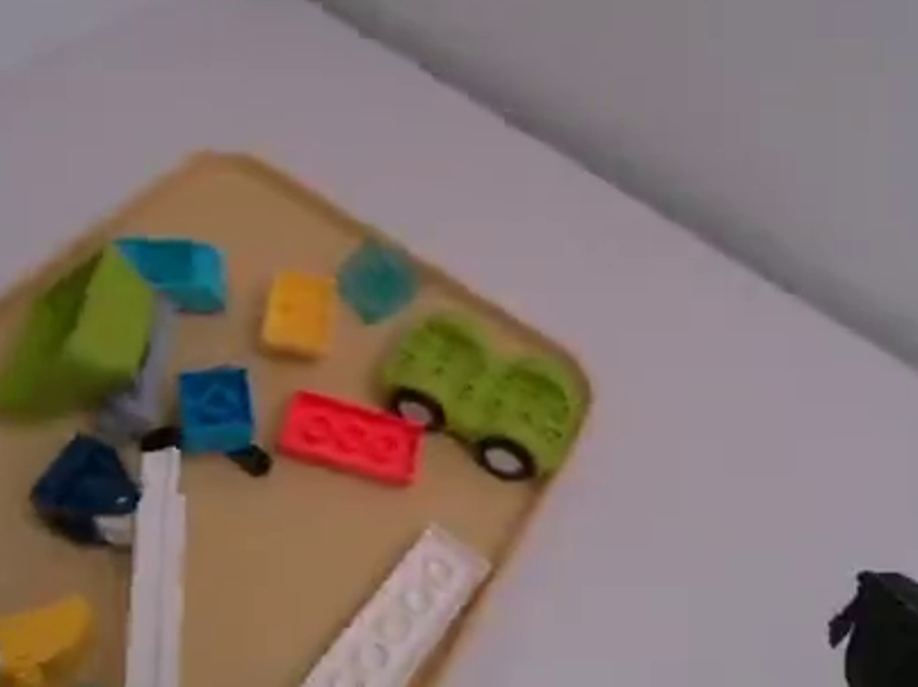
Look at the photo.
In this shot, the vertical image direction of the red brick at column 348, row 437 with respect to the yellow brick at column 298, row 313 is down.
To bring the yellow brick at column 298, row 313 to the horizontal middle of the image, push it to the right.
